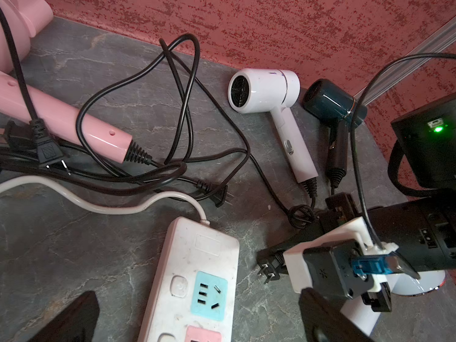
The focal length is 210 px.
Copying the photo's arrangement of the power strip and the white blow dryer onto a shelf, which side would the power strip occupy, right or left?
left
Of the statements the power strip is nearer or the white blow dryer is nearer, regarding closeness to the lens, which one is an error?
the white blow dryer is nearer
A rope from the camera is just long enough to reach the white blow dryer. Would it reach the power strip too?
yes
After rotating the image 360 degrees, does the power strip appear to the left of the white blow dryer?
yes
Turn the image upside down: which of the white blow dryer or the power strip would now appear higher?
the power strip
